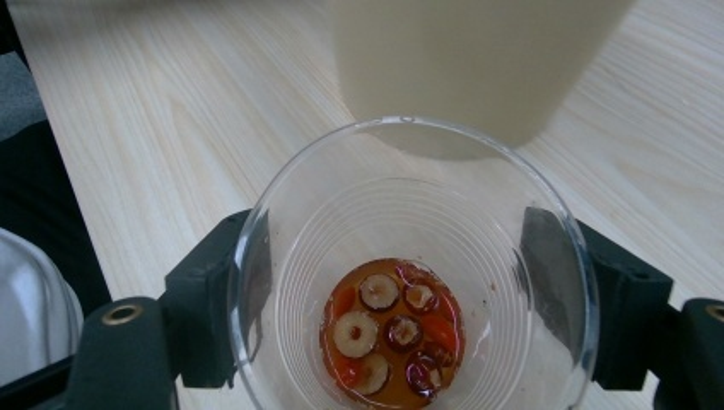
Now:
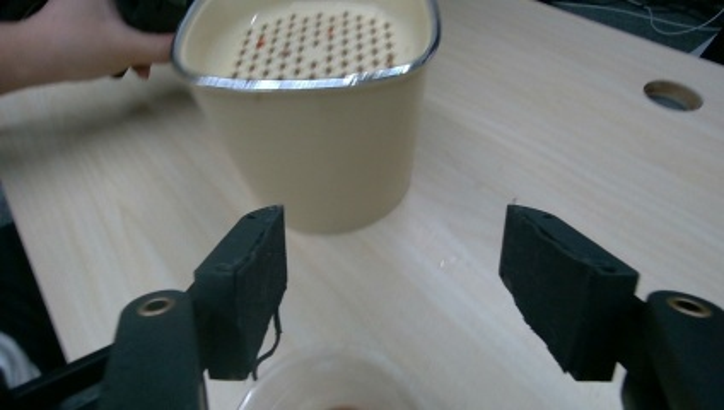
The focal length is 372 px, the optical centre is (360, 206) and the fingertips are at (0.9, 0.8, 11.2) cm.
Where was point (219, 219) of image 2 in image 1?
[298, 125]
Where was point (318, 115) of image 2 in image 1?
out of view
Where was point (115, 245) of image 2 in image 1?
[165, 146]
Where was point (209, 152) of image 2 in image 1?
[283, 44]
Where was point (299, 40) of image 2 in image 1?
out of view
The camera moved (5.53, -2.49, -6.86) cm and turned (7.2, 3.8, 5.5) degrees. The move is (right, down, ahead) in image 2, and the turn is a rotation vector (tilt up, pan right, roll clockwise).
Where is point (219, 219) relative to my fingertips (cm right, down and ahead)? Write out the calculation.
In image 1: (298, 125)
Lens distortion: small
Corrected for the turn = (298, 125) rotated by (-7.2, -3.8, -5.5) degrees = (268, 179)
Disparity in x = 268 − 219 = 49 px
Pixels from centre = 268 − 360 = -92 px
Depth = (focal length × move right − pixels from centre × move ahead) ÷ disparity = (372 × 5.53 − (-92) × (-6.86)) ÷ 49 = (2057.16 − 631.12) ÷ 49 = 1426.04 ÷ 49 = 29.1 cm
Right of the camera = (x − centre x) × depth ÷ focal length = (219 − 360) × 29.1 ÷ 372 = -11.0 cm
Down from the camera = (y − centre y) × depth ÷ focal length = (219 − 206) × 29.1 ÷ 372 = 1.0 cm
From the fingertips = (right, down, depth) − fingertips = (-11.0, 1.0, 29.1) − (0.9, 0.8, 11.2) = (-11.9, 0.2, 17.9) cm
Between the fingers? no
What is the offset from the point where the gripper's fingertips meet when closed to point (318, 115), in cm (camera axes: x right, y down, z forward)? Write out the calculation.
In image 1: out of view, so can't triangulate
Depth ≈ 18.0 cm
Right of the camera = (x − centre x) × depth ÷ focal length = (318 − 360) × 18.0 ÷ 372 = -2.0 cm
Down from the camera = (y − centre y) × depth ÷ focal length = (115 − 206) × 18.0 ÷ 372 = -4.4 cm
From the fingertips = (right, down, depth) − fingertips = (-2.0, -4.4, 18.0) − (0.9, 0.8, 11.2) = (-2.9, -5.2, 6.8) cm
Between the fingers? no
